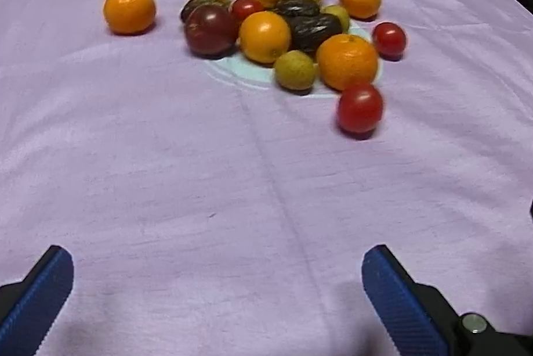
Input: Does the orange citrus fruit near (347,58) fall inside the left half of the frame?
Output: no
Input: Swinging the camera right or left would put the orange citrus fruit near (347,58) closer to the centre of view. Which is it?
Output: right
